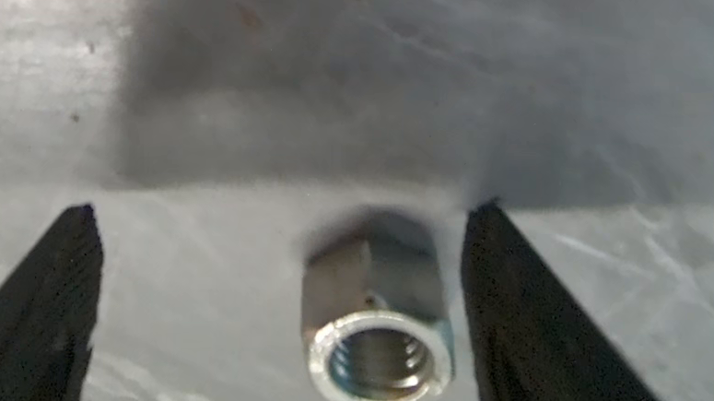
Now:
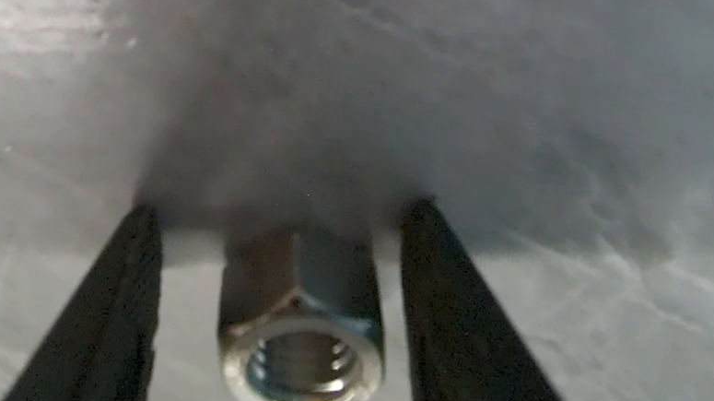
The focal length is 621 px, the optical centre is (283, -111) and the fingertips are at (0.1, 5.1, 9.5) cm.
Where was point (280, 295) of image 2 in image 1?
[355, 298]
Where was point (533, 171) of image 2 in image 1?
[580, 178]
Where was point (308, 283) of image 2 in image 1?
[380, 286]
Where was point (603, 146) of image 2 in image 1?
[644, 153]
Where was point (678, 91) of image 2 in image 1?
[709, 99]
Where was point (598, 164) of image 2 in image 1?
[640, 170]
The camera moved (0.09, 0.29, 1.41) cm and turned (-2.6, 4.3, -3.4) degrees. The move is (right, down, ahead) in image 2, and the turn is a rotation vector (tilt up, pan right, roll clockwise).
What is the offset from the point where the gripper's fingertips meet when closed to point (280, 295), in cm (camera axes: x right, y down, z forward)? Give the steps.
In image 1: (355, 298)
Lens distortion: small
With the camera's turn undone = (355, 298) rotated by (2.6, -4.3, 3.4) degrees = (284, 259)
Parallax in y = 259 − 295 = -36 px
Pixels from centre = 259 − (-111) = 370 px
Depth = (focal length × move down − pixels from centre × move ahead) / parallax = (621 × 0.29 − 370 × 1.41) / (-36) = (180.09 − 521.7) / (-36) = -341.61 / (-36) = 9.5 cm
Right of the camera ≈ 0.0 cm
Down from the camera ≈ 5.8 cm
From the fingertips = (right, down, depth) − fingertips = (0.0, 5.8, 9.5) − (0.1, 5.1, 9.5) = (-0.1, 0.7, 0.0) cm
Between the fingers? yes
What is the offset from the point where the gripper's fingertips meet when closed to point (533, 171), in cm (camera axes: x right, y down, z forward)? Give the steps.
In image 1: (580, 178)
Lens distortion: small
With the camera's turn undone = (580, 178) rotated by (2.6, -4.3, 3.4) degrees = (504, 151)
Parallax in x = 504 − 533 = -29 px
Pixels from centre = 504 − 283 = 221 px
Depth = (focal length × move right − pixels from centre × move ahead) / parallax = (621 × 0.09 − 221 × 1.41) / (-29) = (55.89 − 311.61) / (-29) = -255.72 / (-29) = 8.8 cm
Right of the camera ≈ 3.6 cm
Down from the camera ≈ 3.8 cm
From the fingertips = (right, down, depth) − fingertips = (3.6, 3.8, 8.8) − (0.1, 5.1, 9.5) = (3.5, -1.3, -0.7) cm
Between the fingers? maybe
